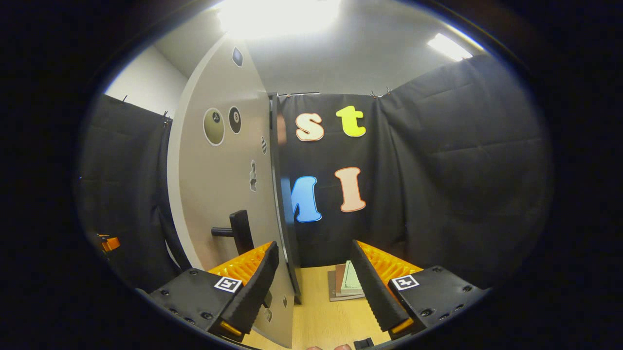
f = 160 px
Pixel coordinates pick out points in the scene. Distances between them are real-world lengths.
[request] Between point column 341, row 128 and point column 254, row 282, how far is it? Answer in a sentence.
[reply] The distance is about 41.2 in.
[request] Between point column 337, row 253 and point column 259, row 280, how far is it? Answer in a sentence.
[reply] The distance is about 37.7 in.
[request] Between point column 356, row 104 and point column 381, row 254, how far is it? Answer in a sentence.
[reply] The distance is about 46.4 in.
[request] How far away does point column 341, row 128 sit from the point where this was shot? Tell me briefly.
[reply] Close to 38.8 in.
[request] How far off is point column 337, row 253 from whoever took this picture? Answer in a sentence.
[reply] I'd estimate 35.3 in.
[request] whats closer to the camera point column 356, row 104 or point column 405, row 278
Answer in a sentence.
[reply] Point column 405, row 278 is closer to the camera.
